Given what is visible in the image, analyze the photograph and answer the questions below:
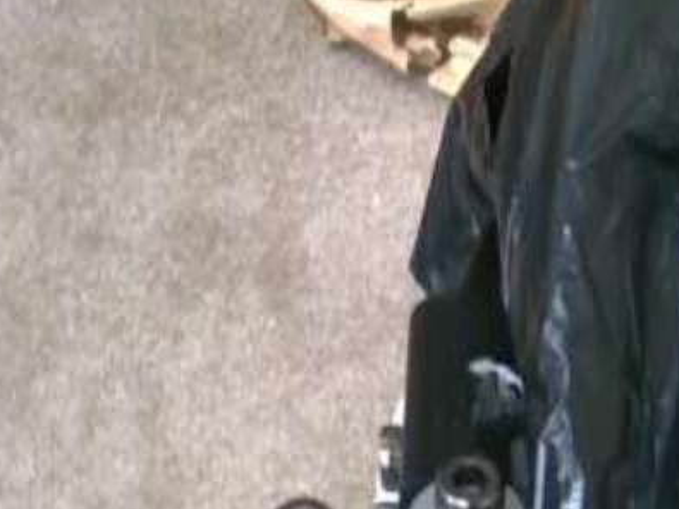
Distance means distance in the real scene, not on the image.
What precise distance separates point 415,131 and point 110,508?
243 mm

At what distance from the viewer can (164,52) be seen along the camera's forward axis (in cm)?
62.7

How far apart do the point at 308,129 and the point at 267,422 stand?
6.25 inches

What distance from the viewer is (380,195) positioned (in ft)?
1.692

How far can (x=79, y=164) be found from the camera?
1.954 ft

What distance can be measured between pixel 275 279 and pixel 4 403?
0.171 meters

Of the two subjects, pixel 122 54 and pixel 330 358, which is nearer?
pixel 330 358

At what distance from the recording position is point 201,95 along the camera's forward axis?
0.596 m

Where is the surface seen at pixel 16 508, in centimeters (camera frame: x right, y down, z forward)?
(-17.8, 10.7, 48.6)

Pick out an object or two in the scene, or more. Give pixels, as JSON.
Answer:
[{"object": "liner", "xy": [636, 198]}]

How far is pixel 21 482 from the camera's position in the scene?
492mm

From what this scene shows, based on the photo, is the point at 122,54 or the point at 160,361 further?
the point at 122,54

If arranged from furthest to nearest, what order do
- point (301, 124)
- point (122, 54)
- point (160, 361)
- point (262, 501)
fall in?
1. point (122, 54)
2. point (301, 124)
3. point (160, 361)
4. point (262, 501)

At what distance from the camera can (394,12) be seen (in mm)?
523

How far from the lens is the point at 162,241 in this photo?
546mm

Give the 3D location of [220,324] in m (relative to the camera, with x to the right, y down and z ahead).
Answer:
(-0.068, 0.032, 0.505)

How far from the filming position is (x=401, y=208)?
0.507m

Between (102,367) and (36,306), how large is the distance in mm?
65
